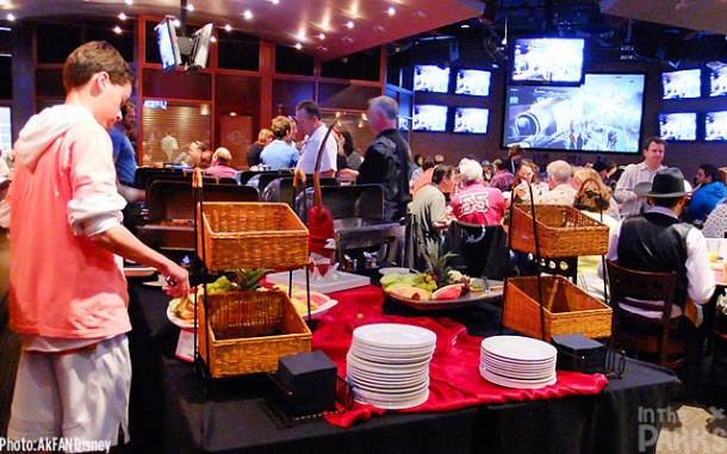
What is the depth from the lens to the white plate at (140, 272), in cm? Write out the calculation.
Edge pixels: (123, 271), (156, 271)
Physical size across the view ≈ 15.3 cm
Size in pixels = 156 − 123 = 33 px
Focal length ≈ 630 px
Distance = focal length × physical size / size in pixels = 630 × 15.3 / 33 = 292.1 cm
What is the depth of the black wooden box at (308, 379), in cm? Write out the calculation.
Edge pixels: (305, 352), (305, 416)
Physical size across the view ≈ 15.6 cm
Size in pixels = 416 − 352 = 64 px
Distance = focal length × physical size / size in pixels = 630 × 15.6 / 64 = 153.6 cm
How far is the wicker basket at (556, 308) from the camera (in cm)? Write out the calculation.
Edge pixels: (502, 312), (612, 312)
Physical size across the view ≈ 38.5 cm
Size in pixels = 612 − 502 = 110 px
Distance = focal length × physical size / size in pixels = 630 × 38.5 / 110 = 220.5 cm
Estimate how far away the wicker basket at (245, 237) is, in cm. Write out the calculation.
Edge pixels: (197, 236), (308, 236)
Physical size across the view ≈ 30.1 cm
Size in pixels = 308 − 197 = 111 px
Distance = focal length × physical size / size in pixels = 630 × 30.1 / 111 = 170.8 cm
